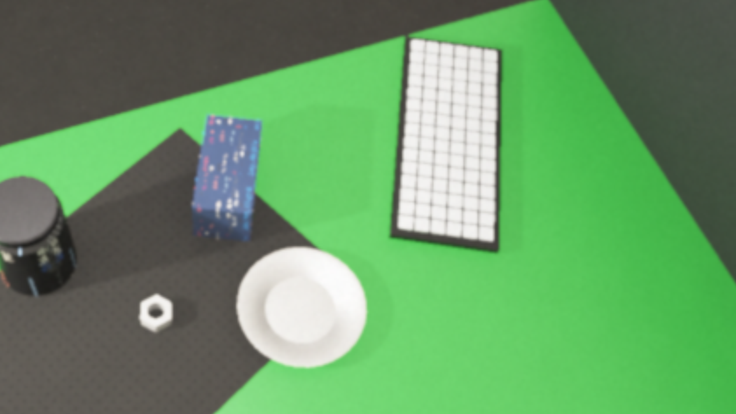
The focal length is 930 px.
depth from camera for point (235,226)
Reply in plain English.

The z-distance from the camera to point (235,226) is 105.5 centimetres.

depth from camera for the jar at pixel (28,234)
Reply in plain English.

The z-distance from the camera to the jar at pixel (28,234) is 90.7 centimetres.

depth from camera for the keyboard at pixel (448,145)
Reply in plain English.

The z-distance from the camera to the keyboard at pixel (448,145) is 117.6 centimetres.

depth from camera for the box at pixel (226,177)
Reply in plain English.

The z-distance from the camera to the box at pixel (226,177) is 104.6 centimetres.

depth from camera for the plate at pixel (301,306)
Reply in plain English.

The z-distance from the camera to the plate at pixel (301,306) is 105.4 centimetres.

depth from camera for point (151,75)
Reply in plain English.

The z-distance from the camera to point (151,75) is 202.9 centimetres.

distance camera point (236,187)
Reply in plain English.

Point (236,187) appears at a camera distance of 104.2 centimetres.

